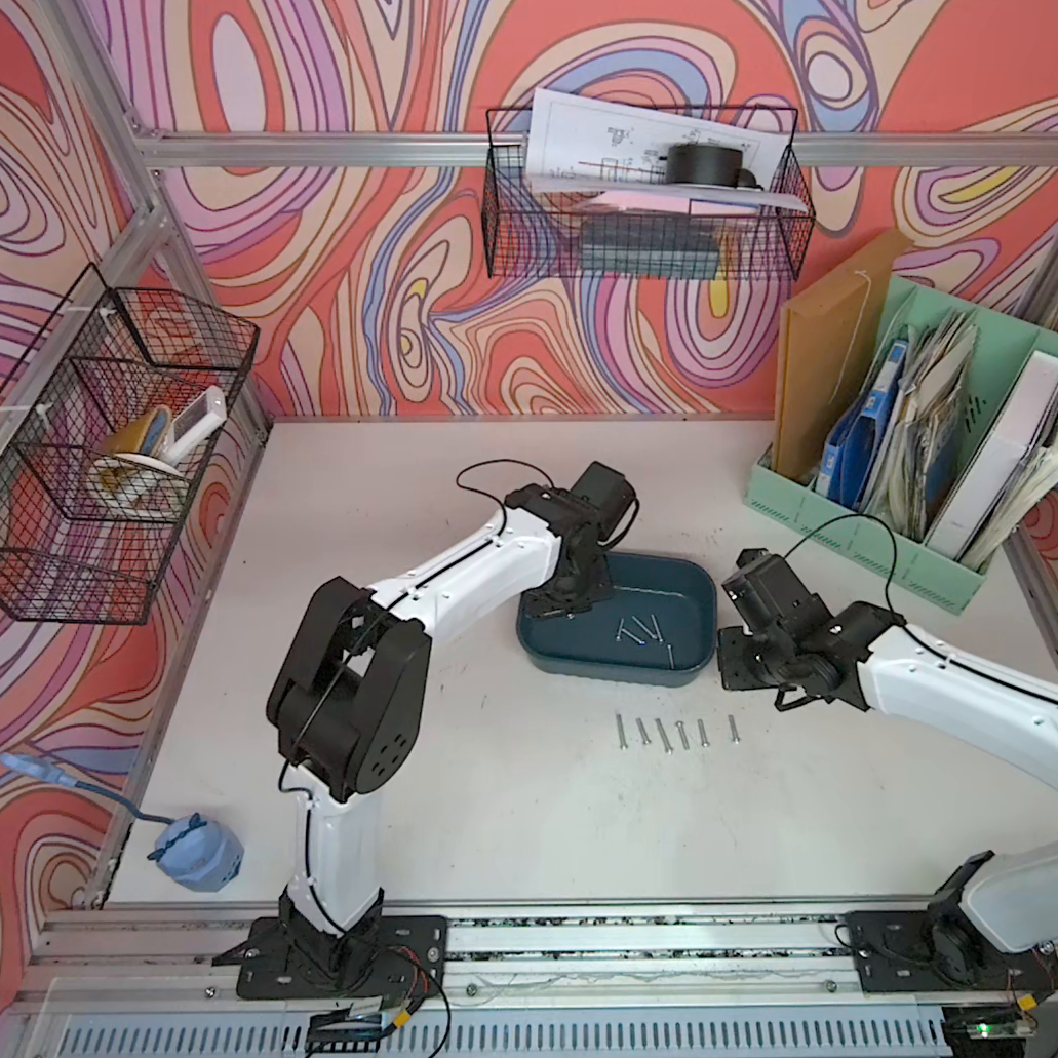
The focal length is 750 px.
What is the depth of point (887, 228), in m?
1.007
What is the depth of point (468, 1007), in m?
0.728
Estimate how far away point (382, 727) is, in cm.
49.5
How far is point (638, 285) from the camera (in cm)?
108.8
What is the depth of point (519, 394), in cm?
123.0
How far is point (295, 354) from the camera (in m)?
1.170
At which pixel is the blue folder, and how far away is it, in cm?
(850, 458), 99.6 cm
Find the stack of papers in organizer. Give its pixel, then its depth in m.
(937, 349), 0.951 m
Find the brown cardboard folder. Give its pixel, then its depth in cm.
(824, 332), 89.0 cm
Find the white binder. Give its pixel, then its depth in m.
(1031, 406), 0.873 m
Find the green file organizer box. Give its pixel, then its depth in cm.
(927, 436), 91.2 cm
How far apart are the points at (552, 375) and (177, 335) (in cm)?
53.5
